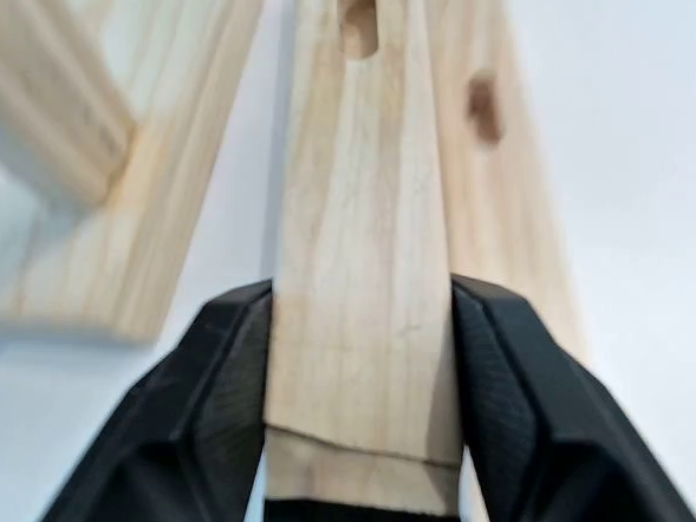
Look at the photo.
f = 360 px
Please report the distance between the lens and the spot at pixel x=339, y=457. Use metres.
That's 0.072 metres.
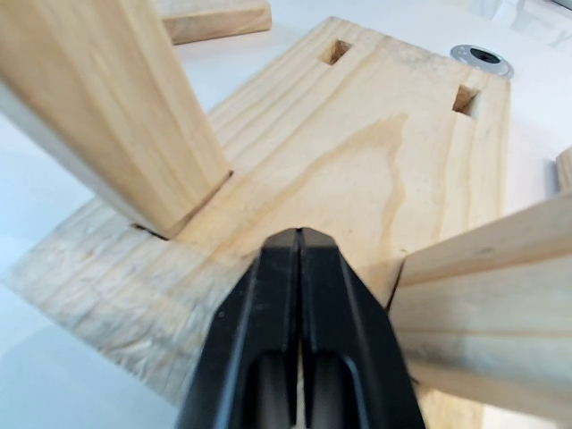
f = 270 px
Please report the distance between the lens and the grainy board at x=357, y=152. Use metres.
That's 0.127 metres.
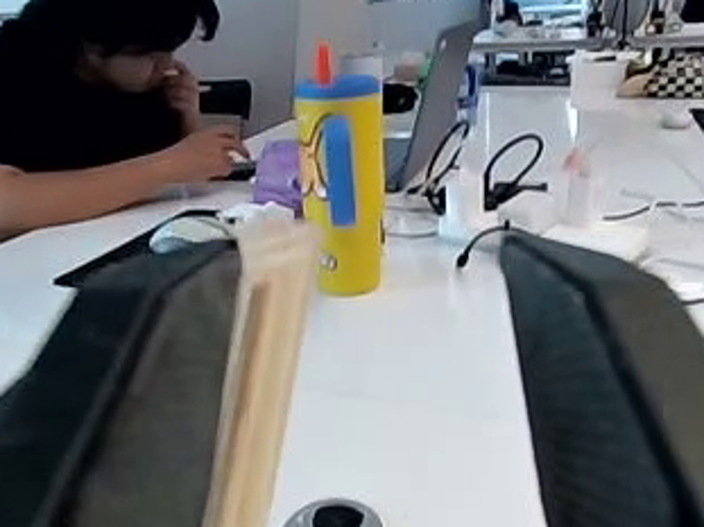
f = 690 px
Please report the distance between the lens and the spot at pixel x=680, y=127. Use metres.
That's 1.321 metres.
